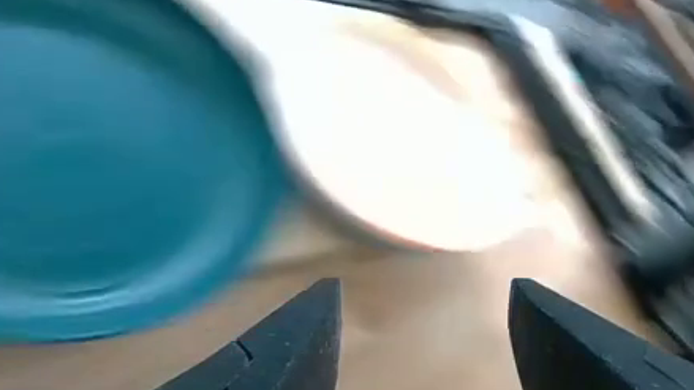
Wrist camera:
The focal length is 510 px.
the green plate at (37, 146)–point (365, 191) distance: 174 mm
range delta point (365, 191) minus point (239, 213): 51 mm
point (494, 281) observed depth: 435 mm
